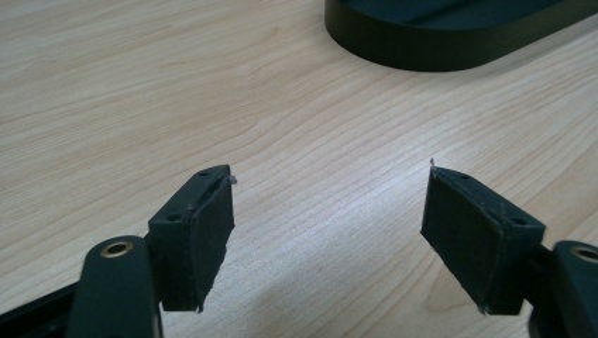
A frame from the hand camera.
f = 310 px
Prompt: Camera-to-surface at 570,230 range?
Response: About 135 millimetres.

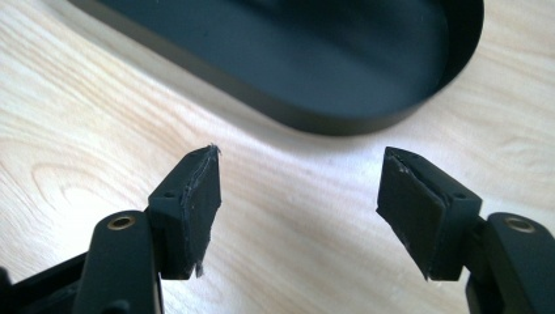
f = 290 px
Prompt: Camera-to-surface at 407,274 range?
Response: About 143 millimetres.

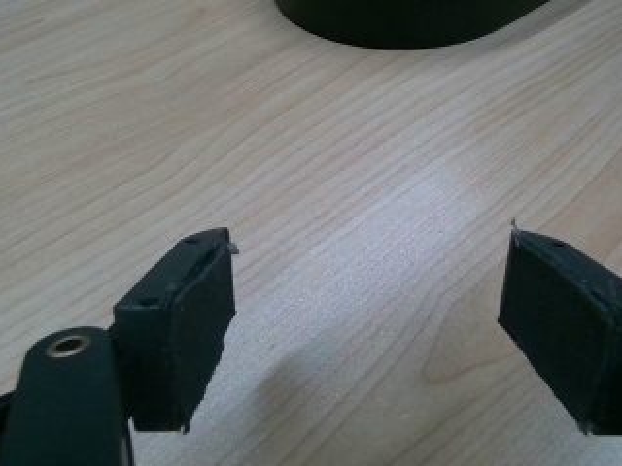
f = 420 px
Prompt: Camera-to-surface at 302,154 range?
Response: About 167 millimetres.

